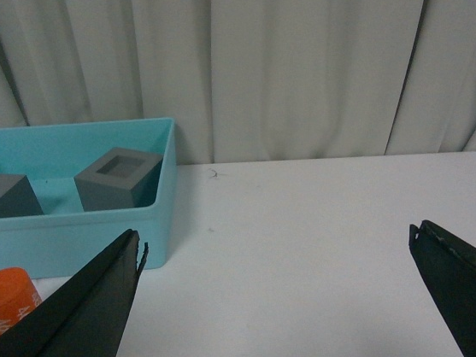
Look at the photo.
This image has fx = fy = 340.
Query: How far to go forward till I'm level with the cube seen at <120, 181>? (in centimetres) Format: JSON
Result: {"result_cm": 28.5}
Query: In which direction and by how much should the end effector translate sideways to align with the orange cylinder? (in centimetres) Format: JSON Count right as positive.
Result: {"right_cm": -20.7}
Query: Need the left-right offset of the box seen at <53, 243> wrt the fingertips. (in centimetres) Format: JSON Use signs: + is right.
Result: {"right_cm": -21.0}
